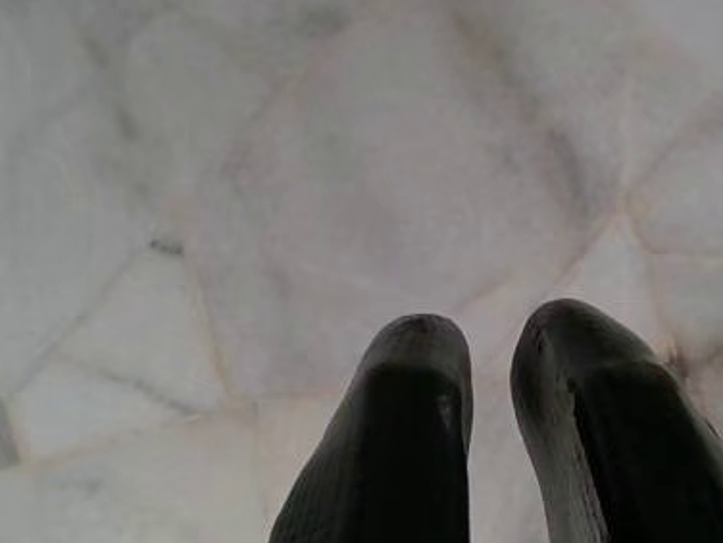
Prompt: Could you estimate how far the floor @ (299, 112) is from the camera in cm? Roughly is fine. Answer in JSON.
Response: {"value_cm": 74}

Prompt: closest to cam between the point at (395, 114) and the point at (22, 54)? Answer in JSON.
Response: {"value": "point at (395, 114)"}

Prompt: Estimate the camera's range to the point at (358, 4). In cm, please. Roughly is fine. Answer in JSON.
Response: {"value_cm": 75}

